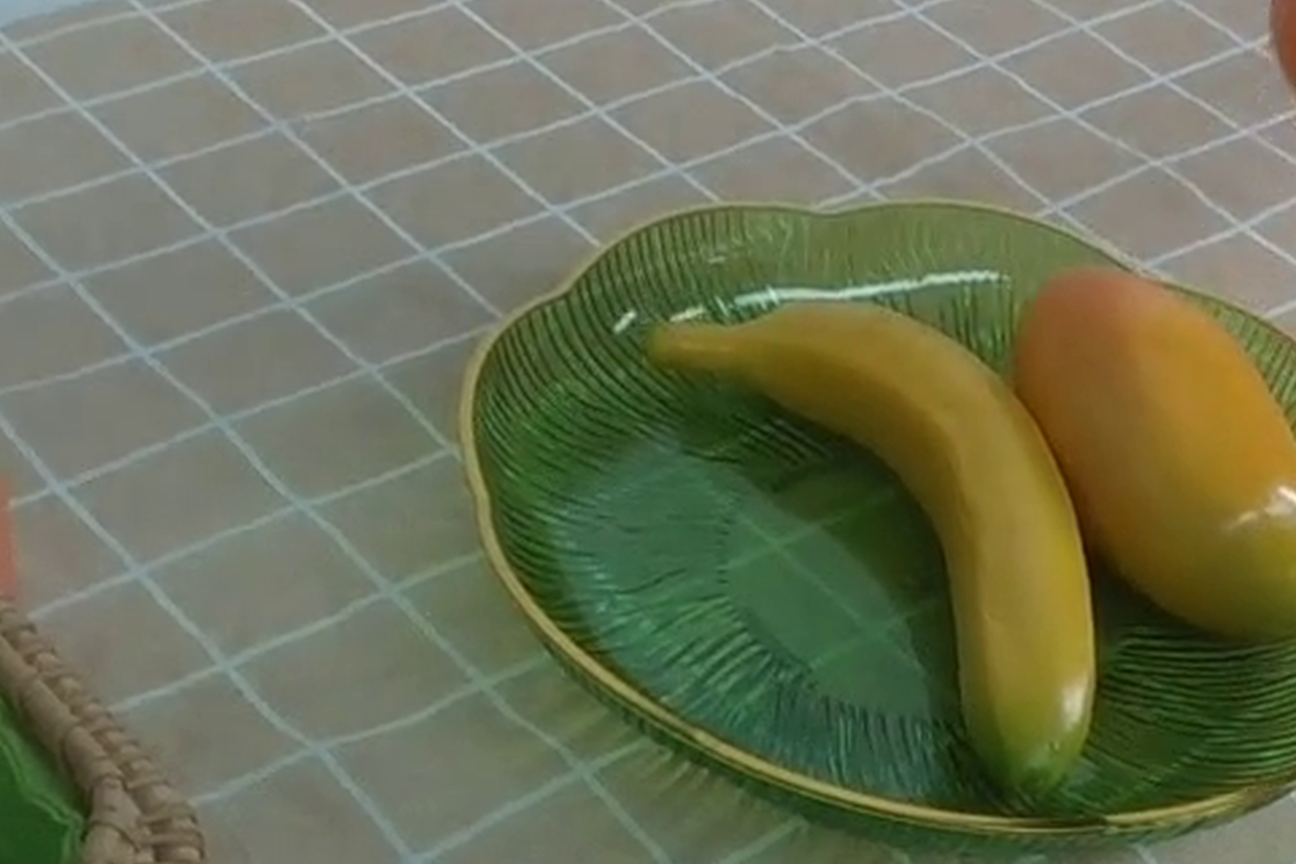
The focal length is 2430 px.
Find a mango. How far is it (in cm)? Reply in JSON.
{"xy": [1151, 403], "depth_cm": 64.8}
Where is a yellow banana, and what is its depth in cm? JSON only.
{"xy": [865, 371], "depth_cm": 67.0}
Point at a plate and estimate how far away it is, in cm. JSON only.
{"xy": [708, 546], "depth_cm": 67.5}
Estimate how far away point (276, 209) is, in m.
0.780
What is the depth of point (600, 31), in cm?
89.3
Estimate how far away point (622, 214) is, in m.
0.802
